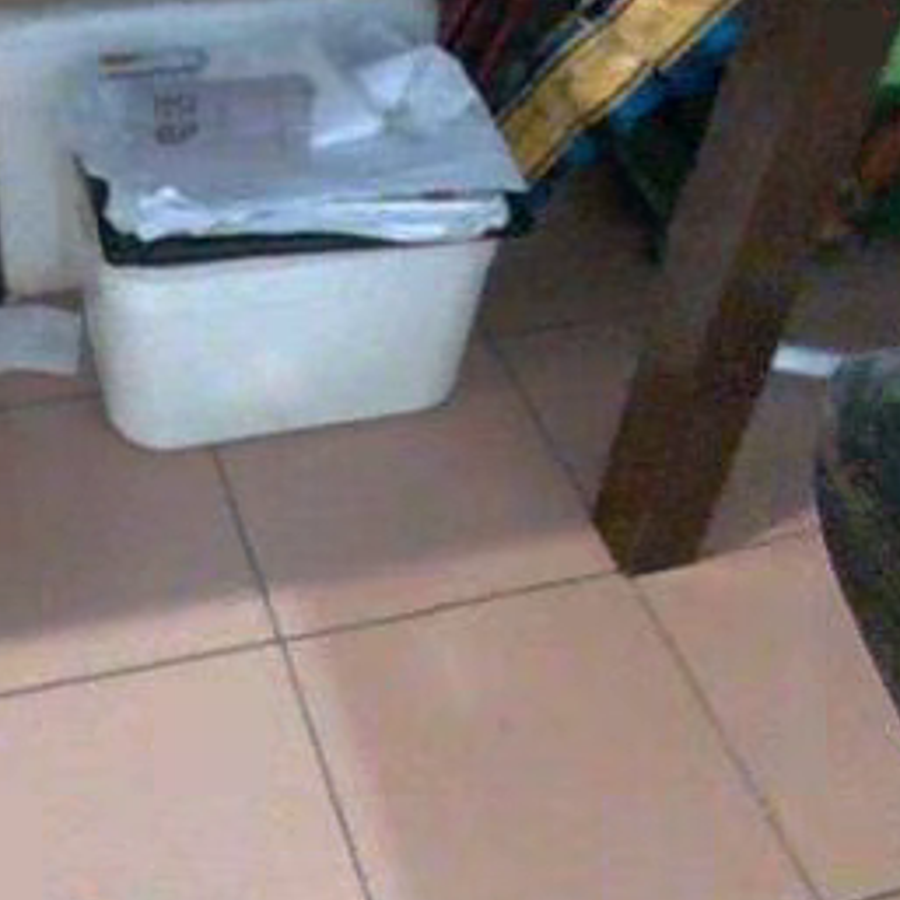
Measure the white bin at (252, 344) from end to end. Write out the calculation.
True size ≈ 28.8 cm
Opposite edges: (93, 347), (468, 340)
Size in the image = √((468 − 93)² + (347 − 340)²) = 375 px
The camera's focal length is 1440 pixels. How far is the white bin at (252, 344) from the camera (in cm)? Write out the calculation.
Depth = focal length × true size / size in the image = 1440 × 28.8 / 375 = 110.6 cm
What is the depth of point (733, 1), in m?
1.010
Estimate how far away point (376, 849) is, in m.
0.888
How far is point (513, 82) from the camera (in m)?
1.202
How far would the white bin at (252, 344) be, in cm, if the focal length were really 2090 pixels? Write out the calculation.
Depth = focal length × true size / size in the image = 2090 × 28.8 / 375 = 160.5 cm
